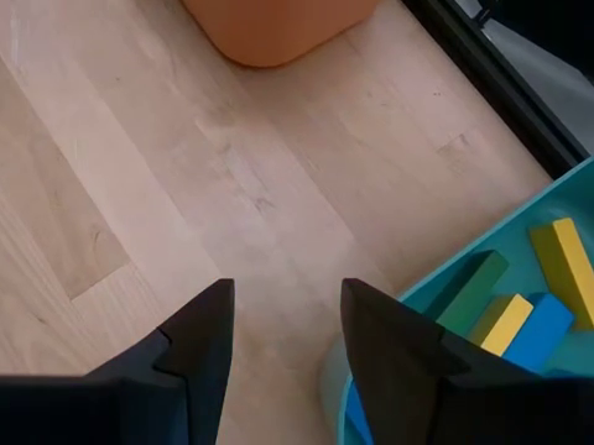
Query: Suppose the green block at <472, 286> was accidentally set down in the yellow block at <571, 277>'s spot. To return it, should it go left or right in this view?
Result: left
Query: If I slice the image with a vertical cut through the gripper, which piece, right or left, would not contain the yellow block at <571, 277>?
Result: left
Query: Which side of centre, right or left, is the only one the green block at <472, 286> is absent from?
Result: left
